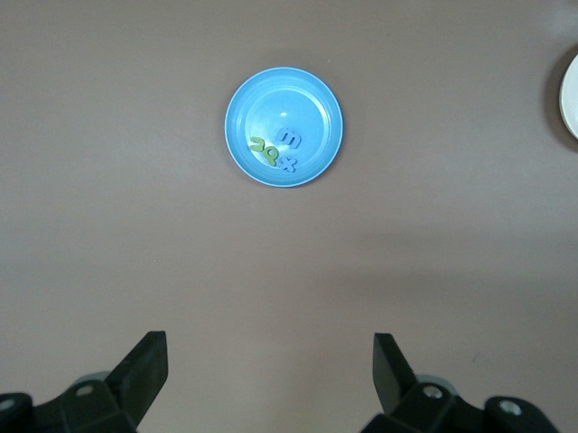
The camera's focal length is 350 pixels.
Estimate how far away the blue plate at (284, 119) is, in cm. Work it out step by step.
Physical size ~ 19.8 cm
Opposite edges: (284, 67), (284, 186)
Size in pixels = 186 - 67 = 119 px
Distance = focal length * physical size / size in pixels = 350 * 19.8 / 119 = 58.2 cm
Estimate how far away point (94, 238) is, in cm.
63.3
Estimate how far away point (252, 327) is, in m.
0.644
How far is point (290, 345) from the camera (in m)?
0.646
